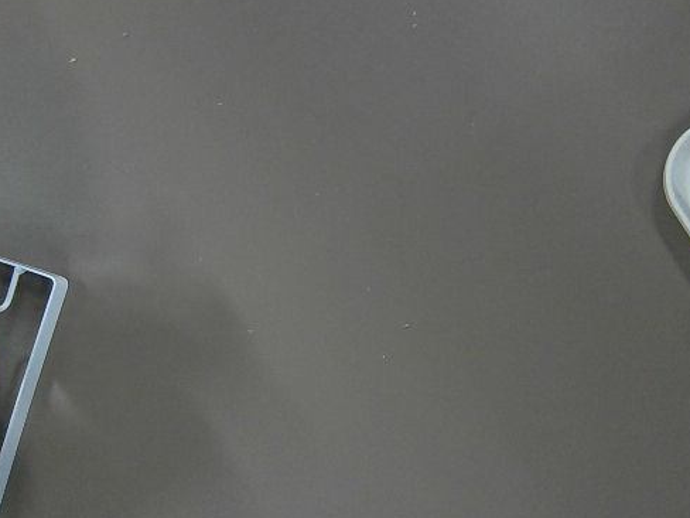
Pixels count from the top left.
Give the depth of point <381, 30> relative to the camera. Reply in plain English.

About 0.388 metres from the camera.

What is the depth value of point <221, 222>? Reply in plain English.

Depth: 0.389 metres.

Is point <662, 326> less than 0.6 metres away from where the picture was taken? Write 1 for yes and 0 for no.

1

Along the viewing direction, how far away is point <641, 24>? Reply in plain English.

I'd say 0.372 metres.

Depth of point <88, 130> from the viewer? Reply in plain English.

I'd say 0.403 metres.

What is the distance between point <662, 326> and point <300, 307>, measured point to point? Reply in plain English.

approx 0.200 metres

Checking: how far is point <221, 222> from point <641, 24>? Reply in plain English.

Best guess: 0.267 metres.

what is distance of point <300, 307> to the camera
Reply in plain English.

0.380 metres or so.

